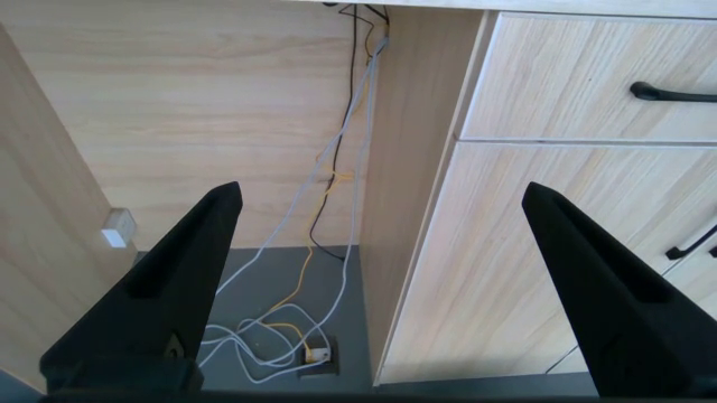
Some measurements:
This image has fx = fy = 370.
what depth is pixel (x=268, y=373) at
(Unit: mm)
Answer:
1065 mm
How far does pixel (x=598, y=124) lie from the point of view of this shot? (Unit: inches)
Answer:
15.3 in
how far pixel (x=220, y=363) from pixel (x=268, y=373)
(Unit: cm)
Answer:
14.3 cm
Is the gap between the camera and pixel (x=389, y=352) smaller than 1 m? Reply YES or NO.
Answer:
YES
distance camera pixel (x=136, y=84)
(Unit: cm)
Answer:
86.2 cm
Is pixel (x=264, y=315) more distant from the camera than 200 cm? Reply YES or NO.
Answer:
NO
